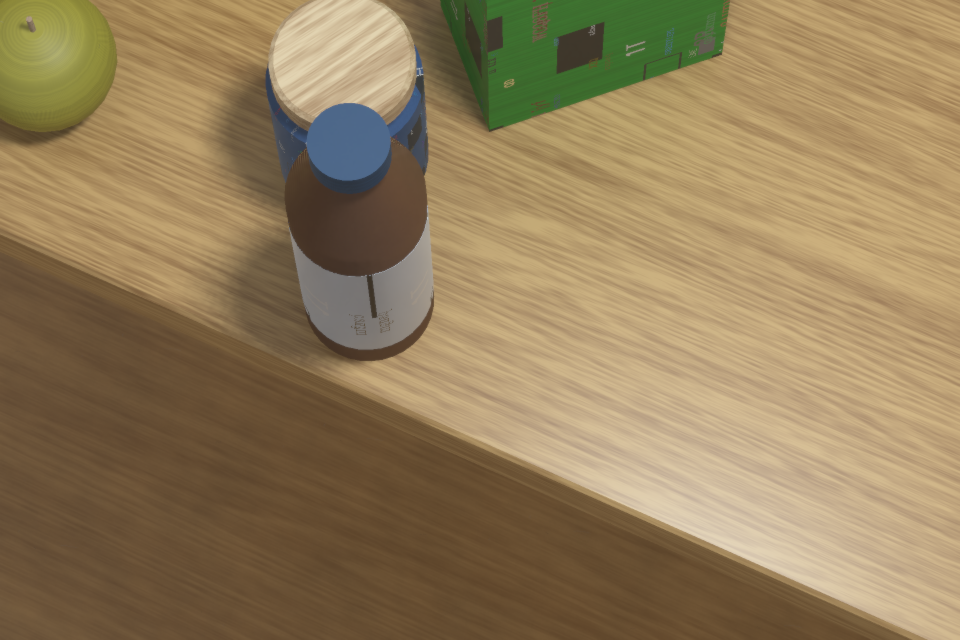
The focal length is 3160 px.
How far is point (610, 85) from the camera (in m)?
1.310
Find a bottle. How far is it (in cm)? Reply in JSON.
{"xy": [360, 235], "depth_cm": 115.8}
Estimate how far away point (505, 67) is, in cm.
125.4
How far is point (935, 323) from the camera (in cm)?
128.3
